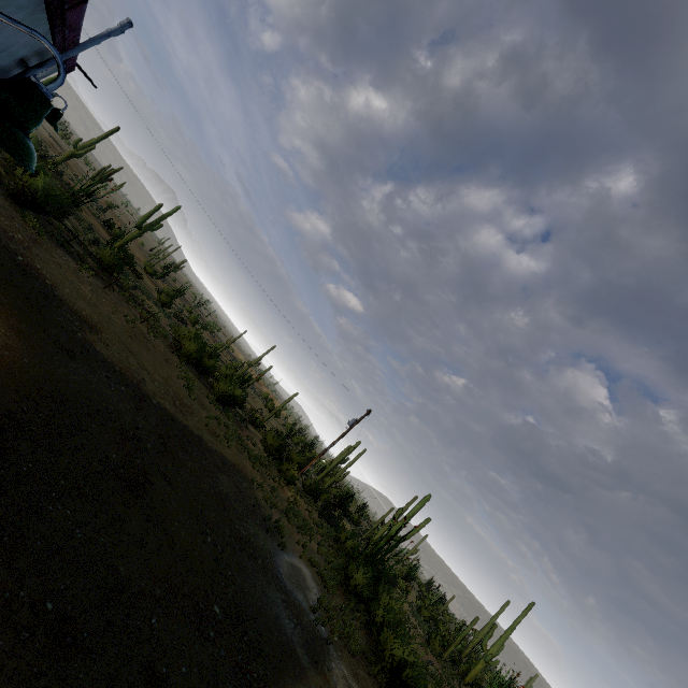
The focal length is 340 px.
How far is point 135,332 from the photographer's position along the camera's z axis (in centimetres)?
1738

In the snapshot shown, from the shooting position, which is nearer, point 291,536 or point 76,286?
point 76,286

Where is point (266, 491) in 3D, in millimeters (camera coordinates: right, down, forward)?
(-4234, 8030, 18688)

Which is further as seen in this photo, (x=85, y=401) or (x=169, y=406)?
(x=169, y=406)

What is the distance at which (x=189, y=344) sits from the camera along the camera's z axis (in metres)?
22.2

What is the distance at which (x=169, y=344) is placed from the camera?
22.1m

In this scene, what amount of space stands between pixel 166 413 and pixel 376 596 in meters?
17.5

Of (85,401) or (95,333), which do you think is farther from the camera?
(95,333)

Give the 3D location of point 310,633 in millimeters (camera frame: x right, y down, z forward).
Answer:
(-1059, 9060, 10758)

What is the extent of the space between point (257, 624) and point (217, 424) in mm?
12302

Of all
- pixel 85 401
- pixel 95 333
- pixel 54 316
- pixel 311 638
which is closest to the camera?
pixel 85 401

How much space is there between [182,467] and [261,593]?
434cm

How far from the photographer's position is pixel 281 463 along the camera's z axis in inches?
963

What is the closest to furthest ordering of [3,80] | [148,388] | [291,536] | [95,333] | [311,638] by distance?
[3,80] < [311,638] < [95,333] < [148,388] < [291,536]

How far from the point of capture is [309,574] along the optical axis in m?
15.1

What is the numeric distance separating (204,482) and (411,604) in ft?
132

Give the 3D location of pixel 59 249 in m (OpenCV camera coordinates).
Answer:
(-13.16, -4.35, 15.92)

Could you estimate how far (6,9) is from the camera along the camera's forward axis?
2352mm

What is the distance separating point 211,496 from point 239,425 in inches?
537

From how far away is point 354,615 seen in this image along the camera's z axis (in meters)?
16.1

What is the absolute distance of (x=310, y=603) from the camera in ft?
41.7

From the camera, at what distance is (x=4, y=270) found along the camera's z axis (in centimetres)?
889

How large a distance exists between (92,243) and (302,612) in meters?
30.4
